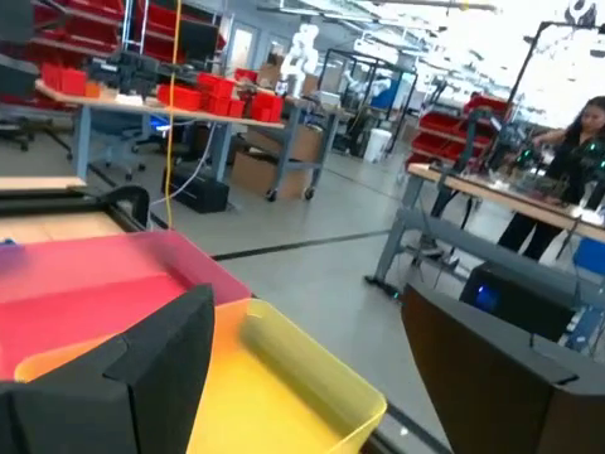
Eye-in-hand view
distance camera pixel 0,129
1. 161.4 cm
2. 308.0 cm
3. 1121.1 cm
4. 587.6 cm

2

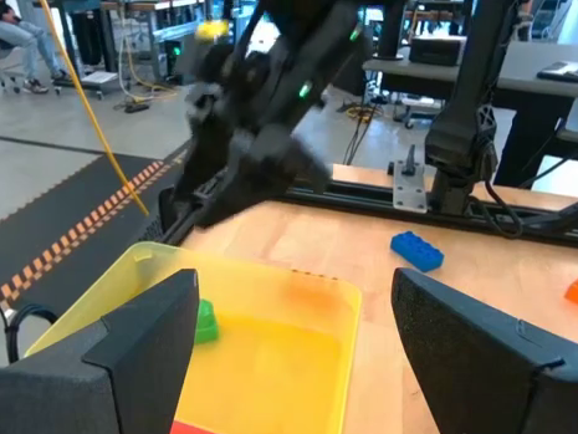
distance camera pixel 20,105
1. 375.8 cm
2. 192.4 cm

1

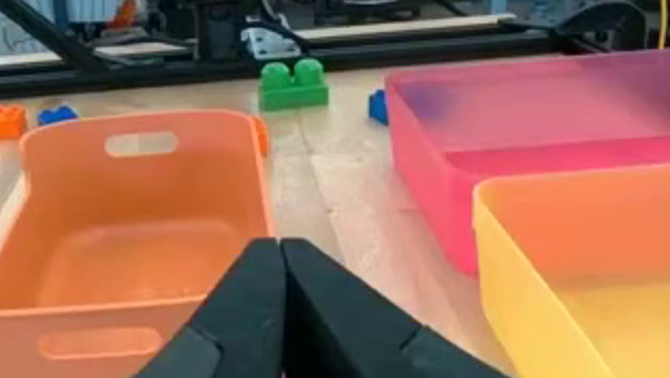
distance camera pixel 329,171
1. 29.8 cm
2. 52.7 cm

2

